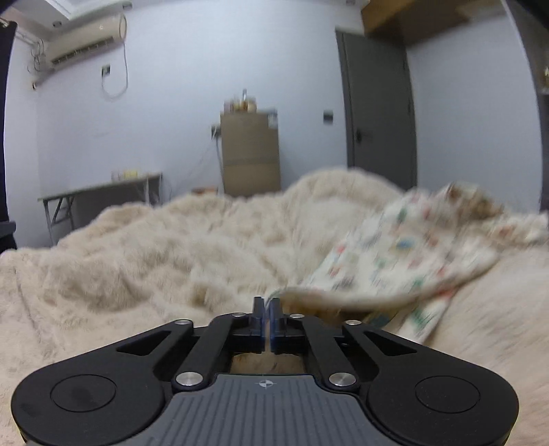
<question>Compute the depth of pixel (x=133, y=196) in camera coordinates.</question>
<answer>approximately 1723 mm</answer>
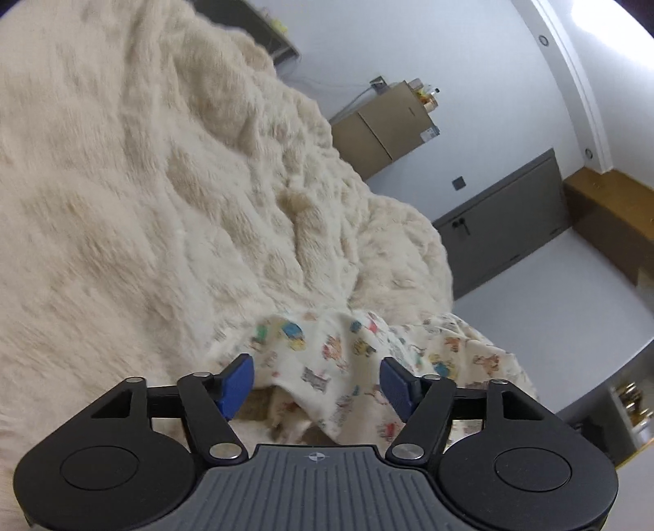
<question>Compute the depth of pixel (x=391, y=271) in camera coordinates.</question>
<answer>approximately 568 mm</answer>
